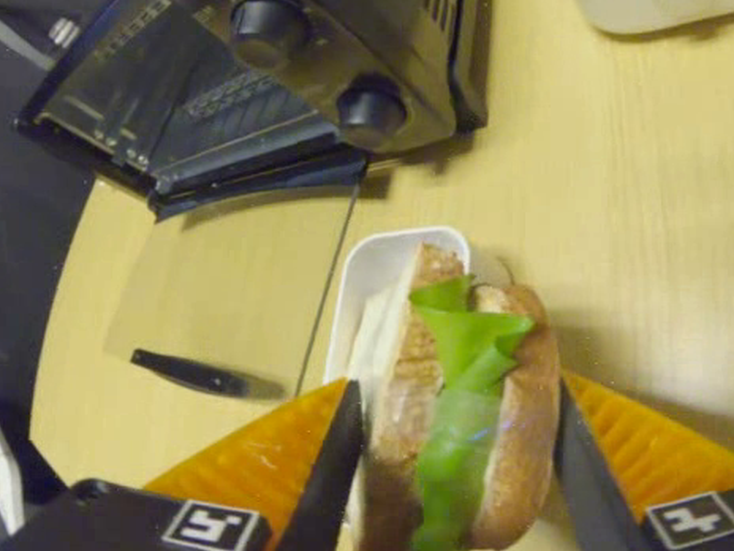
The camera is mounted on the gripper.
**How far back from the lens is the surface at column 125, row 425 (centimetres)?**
45.5

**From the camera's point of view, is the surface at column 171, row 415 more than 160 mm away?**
Yes.

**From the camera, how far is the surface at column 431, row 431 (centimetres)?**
12.1

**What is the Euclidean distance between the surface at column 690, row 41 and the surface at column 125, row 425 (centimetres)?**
58.1

